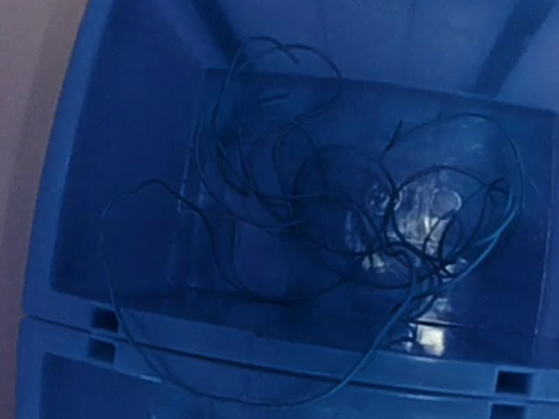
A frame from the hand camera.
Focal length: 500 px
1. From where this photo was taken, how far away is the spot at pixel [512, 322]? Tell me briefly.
That's 0.239 metres.
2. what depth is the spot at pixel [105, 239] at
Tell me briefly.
The camera is 0.201 metres from the spot at pixel [105, 239].
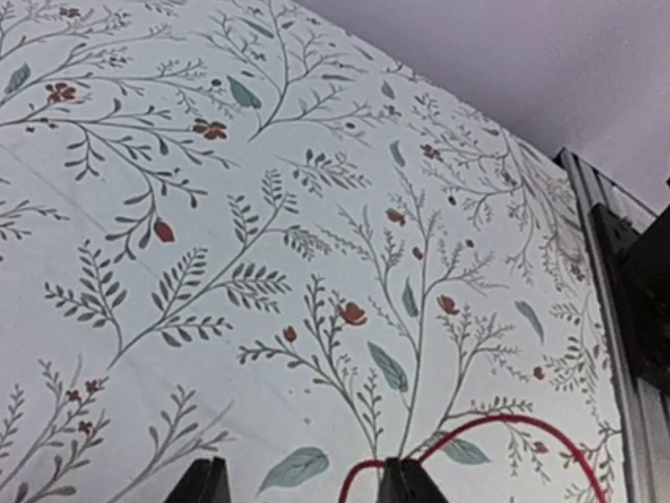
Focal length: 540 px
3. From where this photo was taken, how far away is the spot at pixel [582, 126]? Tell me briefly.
That's 0.521 metres.
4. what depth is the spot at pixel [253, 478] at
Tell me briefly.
The camera is 0.145 metres from the spot at pixel [253, 478].
